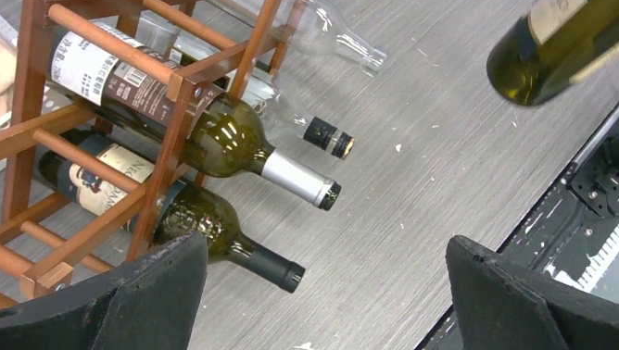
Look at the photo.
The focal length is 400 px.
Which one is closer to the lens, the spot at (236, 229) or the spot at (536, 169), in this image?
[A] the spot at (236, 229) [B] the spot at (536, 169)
A
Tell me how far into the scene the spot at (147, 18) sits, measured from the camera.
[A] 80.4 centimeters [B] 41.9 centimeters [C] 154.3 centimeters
B
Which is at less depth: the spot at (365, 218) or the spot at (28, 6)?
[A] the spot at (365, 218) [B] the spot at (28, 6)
B
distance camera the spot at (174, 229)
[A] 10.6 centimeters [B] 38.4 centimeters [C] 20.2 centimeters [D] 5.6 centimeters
B
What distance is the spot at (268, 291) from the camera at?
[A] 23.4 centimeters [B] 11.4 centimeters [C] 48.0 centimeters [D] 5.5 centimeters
C
